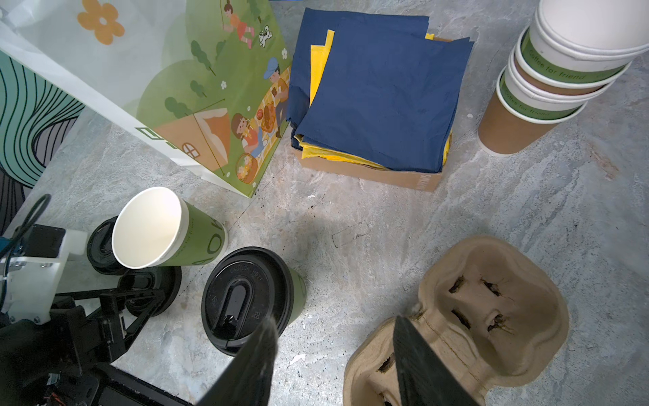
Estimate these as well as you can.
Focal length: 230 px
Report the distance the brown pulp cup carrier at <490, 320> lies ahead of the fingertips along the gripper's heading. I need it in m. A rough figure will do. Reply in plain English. To be level with the brown pulp cup carrier at <490, 320>, the gripper must still advance 0.09 m.
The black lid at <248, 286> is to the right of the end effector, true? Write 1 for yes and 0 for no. 0
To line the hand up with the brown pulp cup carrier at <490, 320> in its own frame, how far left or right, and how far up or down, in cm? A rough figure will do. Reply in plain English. Aligning the claw with the brown pulp cup carrier at <490, 320> in the end effector's frame takes 16 cm right and 12 cm down.
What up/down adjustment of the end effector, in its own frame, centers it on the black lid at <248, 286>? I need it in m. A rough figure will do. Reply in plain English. The gripper's vertical error to the black lid at <248, 286>, expressed in its own frame, is 0.07 m down.
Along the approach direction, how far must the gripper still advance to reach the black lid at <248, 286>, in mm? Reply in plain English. The black lid at <248, 286> lies ahead of the gripper tips, along the gripper axis, by 89 mm.
